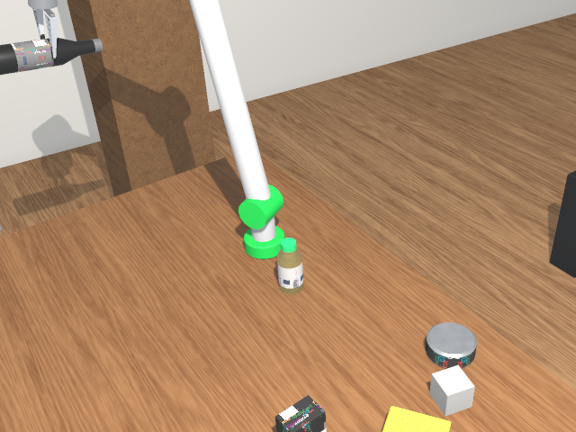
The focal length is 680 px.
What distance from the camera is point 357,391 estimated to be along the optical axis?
1126 mm

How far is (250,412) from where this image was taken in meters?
1.102

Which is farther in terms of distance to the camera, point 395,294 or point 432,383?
point 395,294

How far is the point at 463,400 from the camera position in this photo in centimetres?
106.6

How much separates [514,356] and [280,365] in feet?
1.330

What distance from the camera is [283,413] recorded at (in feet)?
3.333

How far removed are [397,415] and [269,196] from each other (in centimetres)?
53.1

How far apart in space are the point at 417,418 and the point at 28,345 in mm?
721

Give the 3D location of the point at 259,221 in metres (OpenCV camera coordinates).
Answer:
(-0.058, 0.012, 1.377)

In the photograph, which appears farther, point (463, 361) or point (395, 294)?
point (395, 294)

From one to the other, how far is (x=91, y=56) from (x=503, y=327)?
65.09 inches

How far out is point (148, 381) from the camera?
3.840ft

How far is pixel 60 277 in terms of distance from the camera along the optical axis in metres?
1.420

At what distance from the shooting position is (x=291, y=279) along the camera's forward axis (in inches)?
51.70

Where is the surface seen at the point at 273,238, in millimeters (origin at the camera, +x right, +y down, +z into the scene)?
(-31, 47, 1431)

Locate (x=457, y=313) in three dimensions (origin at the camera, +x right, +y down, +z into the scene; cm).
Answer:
(31.7, 18.3, 126.3)

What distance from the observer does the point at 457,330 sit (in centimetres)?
117.8

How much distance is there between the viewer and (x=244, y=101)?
1.283 metres

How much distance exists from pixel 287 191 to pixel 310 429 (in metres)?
0.742

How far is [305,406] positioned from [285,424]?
0.143ft
